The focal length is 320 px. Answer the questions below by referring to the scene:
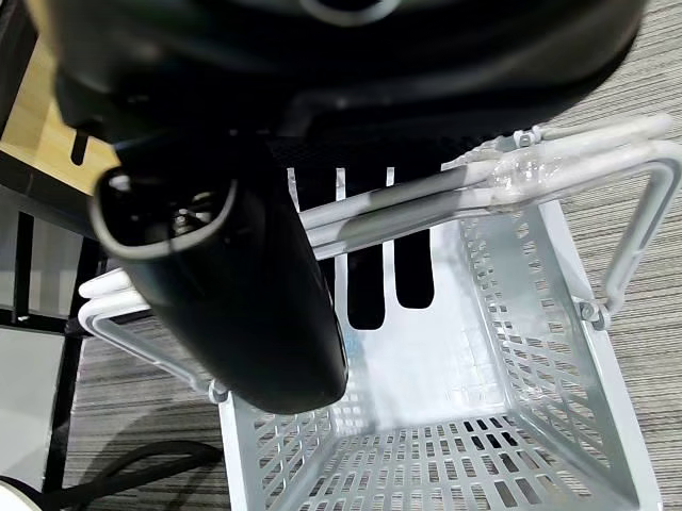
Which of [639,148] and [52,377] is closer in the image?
[639,148]

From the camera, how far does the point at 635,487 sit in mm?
170

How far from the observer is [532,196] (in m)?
0.097

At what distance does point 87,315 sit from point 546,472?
0.305 m

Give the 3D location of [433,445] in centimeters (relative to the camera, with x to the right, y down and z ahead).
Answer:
(9.0, 17.4, 31.0)

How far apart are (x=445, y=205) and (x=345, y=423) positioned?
34.6 centimetres

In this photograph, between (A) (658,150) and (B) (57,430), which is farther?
(B) (57,430)

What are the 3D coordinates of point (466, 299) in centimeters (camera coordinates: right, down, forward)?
(15.9, 4.3, 40.3)

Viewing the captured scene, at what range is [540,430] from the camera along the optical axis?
0.264 metres

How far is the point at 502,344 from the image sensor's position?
34.6 cm

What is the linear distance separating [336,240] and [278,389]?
0.044m

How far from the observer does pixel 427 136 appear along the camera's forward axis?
0.210 feet

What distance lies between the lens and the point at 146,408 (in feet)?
2.788

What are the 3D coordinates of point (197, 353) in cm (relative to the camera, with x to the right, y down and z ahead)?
(-2.8, 1.8, 6.4)

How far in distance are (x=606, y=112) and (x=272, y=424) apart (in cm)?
79.9

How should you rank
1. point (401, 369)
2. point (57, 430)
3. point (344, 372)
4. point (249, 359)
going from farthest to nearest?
point (57, 430)
point (401, 369)
point (344, 372)
point (249, 359)

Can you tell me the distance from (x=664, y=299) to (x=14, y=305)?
1.360m

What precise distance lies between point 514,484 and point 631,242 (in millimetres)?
198

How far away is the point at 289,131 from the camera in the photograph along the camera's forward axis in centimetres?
5.4

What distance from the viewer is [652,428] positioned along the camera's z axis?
0.462 m

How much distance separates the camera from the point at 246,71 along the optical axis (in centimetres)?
4.4

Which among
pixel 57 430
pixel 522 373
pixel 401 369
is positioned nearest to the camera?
pixel 522 373

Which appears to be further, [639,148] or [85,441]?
[85,441]
